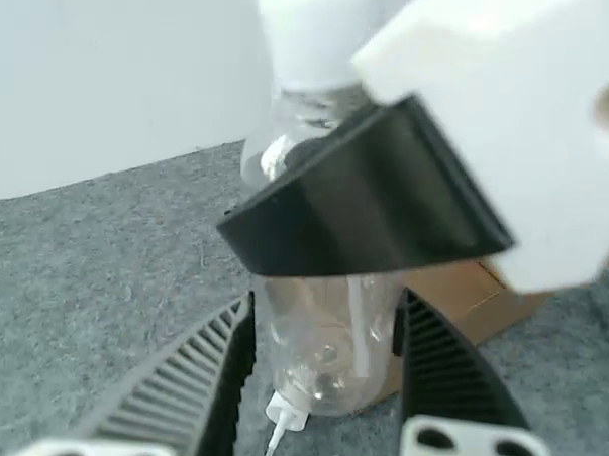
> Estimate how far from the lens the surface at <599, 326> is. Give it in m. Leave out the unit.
0.273
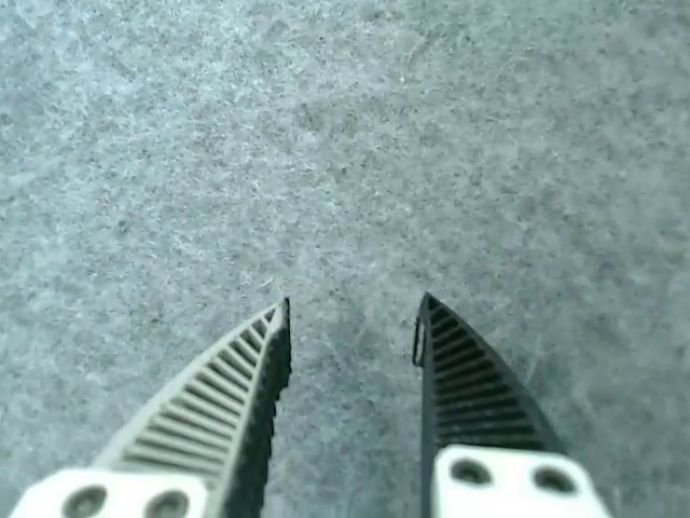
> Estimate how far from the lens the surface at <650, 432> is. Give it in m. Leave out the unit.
0.140
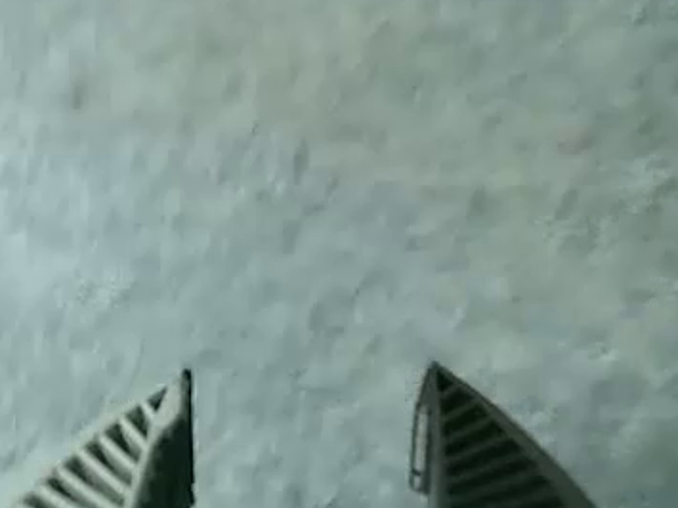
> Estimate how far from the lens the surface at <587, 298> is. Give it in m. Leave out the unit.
0.205
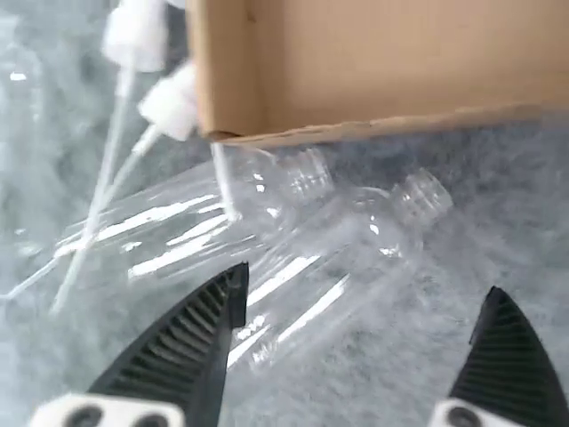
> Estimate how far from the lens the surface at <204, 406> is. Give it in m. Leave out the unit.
0.088
